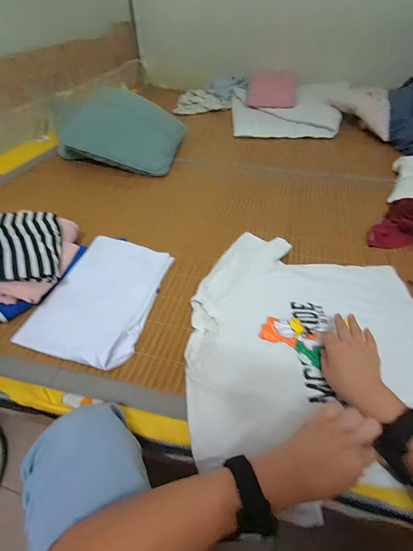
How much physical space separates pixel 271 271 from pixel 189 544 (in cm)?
48.6

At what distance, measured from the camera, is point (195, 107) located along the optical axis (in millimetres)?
1418

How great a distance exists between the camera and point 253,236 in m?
0.733

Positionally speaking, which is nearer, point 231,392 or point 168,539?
point 168,539

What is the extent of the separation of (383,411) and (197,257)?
1.511 feet

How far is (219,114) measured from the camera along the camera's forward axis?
4.674 feet

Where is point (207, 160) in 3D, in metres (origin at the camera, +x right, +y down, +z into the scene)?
(0.004, -0.439, 1.059)

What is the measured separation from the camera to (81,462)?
1.060 feet

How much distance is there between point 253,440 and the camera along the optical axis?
1.269ft

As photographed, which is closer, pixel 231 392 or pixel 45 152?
pixel 231 392

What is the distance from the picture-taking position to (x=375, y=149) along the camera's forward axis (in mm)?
1184

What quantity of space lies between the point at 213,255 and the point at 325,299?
0.272 metres

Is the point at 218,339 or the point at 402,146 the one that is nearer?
the point at 218,339

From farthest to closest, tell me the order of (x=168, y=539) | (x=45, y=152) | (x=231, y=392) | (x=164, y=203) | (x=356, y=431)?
(x=45, y=152)
(x=164, y=203)
(x=231, y=392)
(x=356, y=431)
(x=168, y=539)

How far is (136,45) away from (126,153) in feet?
3.355

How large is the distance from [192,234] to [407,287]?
0.519 m

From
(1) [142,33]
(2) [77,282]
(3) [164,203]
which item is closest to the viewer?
(2) [77,282]

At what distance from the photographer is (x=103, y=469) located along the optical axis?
32.8 centimetres

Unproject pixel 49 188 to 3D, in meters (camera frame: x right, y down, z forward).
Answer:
(-0.525, -0.290, 0.930)

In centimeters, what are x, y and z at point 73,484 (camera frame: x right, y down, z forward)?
(-14.7, 23.2, 30.9)

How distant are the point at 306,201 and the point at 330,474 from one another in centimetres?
72.9

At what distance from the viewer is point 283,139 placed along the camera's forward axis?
122.1cm

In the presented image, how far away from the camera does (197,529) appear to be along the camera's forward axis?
257 millimetres
